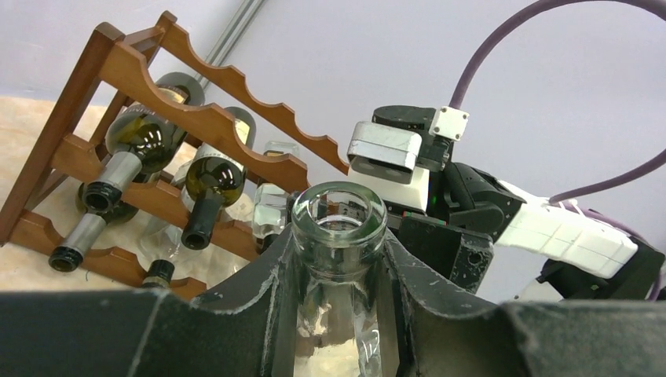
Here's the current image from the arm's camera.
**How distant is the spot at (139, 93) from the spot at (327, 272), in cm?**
29.1 centimetres.

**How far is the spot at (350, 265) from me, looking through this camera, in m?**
0.114 metres.

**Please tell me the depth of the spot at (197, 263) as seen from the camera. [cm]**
53.1 centimetres.

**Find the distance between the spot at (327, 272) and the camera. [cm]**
11.5 centimetres.

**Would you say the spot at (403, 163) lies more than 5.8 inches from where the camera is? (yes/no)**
Yes.

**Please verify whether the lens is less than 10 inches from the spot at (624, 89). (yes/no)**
No.

